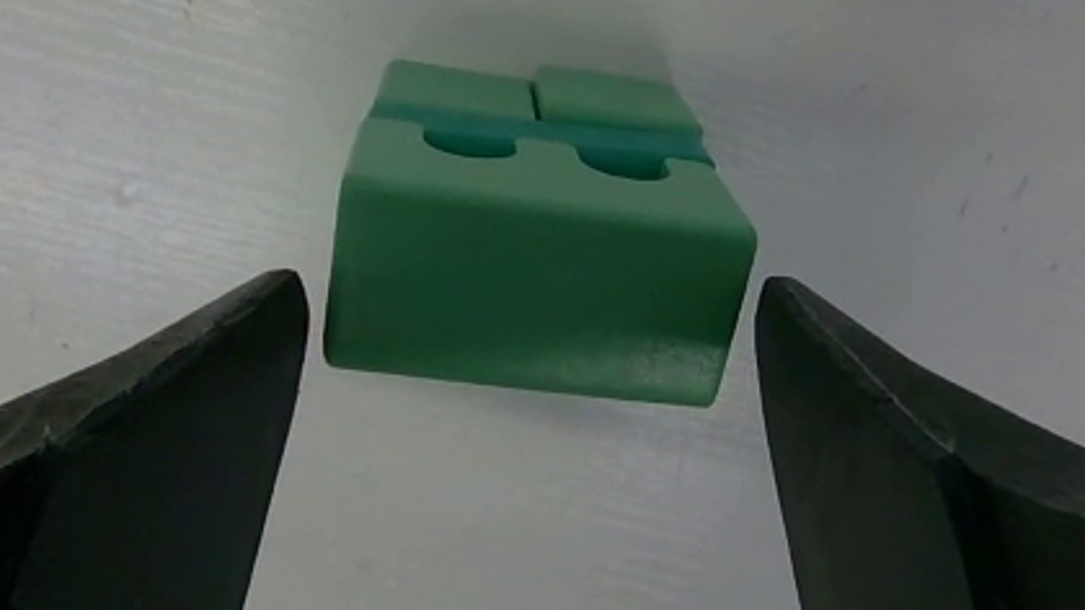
Lengthwise, the longer plain green wooden block at pixel [528, 267] comes in at around 2.2 inches.
The photo places the longer plain green wooden block at pixel [528, 267] at a depth of 5.5 inches.
The real-world width of the longer plain green wooden block at pixel [528, 267] is close to 1.5 inches.
